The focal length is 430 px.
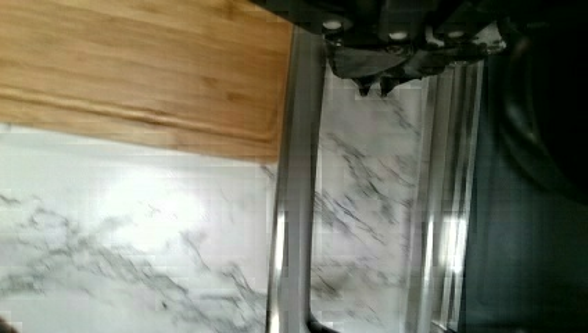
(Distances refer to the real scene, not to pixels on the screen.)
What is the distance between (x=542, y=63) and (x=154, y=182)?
270mm

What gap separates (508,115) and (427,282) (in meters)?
0.132

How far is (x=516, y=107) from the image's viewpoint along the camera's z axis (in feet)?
0.936

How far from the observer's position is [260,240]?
0.323 metres

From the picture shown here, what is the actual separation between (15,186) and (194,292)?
0.463 ft

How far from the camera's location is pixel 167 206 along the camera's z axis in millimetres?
309

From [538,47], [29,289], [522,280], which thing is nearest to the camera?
[538,47]

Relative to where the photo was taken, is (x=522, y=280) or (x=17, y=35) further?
(x=522, y=280)

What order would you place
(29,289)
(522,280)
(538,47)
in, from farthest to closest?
(522,280) → (29,289) → (538,47)

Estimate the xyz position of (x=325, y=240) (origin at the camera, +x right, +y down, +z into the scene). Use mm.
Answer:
(19, 61, 334)

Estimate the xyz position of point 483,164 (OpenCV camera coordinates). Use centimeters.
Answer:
(13.6, 0.2, 31.9)

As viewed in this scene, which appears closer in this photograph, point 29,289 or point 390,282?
point 29,289

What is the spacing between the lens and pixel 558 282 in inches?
13.26

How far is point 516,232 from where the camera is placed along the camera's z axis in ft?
1.082

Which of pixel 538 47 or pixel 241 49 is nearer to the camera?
pixel 538 47

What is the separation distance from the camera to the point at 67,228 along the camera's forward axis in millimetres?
296

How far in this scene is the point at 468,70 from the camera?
12.37 inches

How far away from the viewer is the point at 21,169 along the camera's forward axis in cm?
29.1

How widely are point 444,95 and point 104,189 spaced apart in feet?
0.848

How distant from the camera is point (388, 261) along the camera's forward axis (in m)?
0.344

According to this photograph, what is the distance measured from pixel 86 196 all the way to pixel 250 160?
0.379 ft

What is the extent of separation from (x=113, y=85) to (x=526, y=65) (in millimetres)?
270

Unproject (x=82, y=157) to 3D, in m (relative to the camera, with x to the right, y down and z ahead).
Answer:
(-0.152, -0.003, 0.299)
